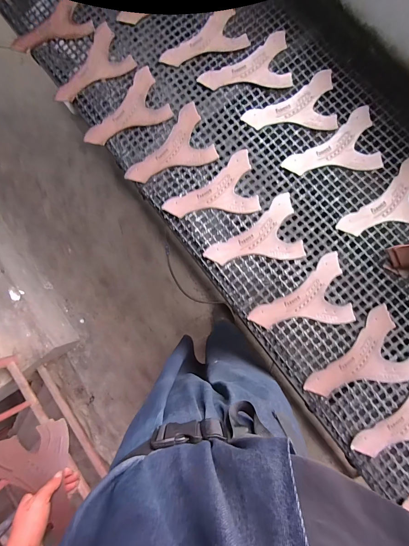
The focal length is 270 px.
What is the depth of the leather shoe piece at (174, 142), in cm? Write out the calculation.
Endpoints: (133, 181), (213, 144)
Physical size ≈ 19.8 cm
Size in the image = sqrt((213 - 133)^2 + (181 - 144)^2) = 88 px
Depth = focal length * physical size / size in the image = 270 * 19.8 / 88 = 60.8 cm
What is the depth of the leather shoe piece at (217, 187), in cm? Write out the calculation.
Endpoints: (171, 214), (257, 195)
Physical size ≈ 19.6 cm
Size in the image = sqrt((257 - 171)^2 + (214 - 195)^2) = 88 px
Depth = focal length * physical size / size in the image = 270 * 19.6 / 88 = 60.1 cm
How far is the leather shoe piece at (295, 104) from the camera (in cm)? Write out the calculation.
Endpoints: (248, 125), (335, 114)
Physical size ≈ 20.0 cm
Size in the image = sqrt((335 - 248)^2 + (125 - 114)^2) = 88 px
Depth = focal length * physical size / size in the image = 270 * 20.0 / 88 = 61.4 cm
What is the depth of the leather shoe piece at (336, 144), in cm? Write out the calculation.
Endpoints: (293, 173), (378, 152)
Physical size ≈ 19.3 cm
Size in the image = sqrt((378 - 293)^2 + (173 - 152)^2) = 88 px
Depth = focal length * physical size / size in the image = 270 * 19.3 / 88 = 59.2 cm
